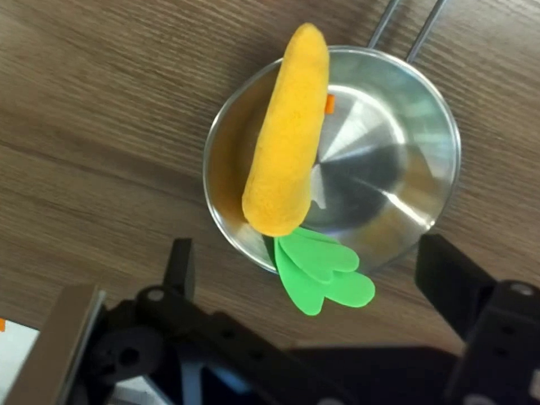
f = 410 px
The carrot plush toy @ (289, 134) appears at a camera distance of 0.178 m.
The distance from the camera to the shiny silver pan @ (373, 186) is 0.253 m.
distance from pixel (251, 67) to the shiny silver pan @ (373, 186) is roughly 0.100 m
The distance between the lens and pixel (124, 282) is 0.299 m.
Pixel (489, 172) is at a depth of 0.261 m.
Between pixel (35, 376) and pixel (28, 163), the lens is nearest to pixel (35, 376).
